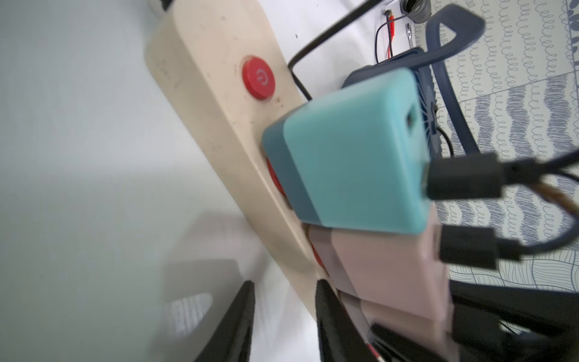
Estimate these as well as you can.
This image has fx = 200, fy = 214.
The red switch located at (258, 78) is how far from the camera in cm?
7.8
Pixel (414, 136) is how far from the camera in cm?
5.1
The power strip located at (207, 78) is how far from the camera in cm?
6.5
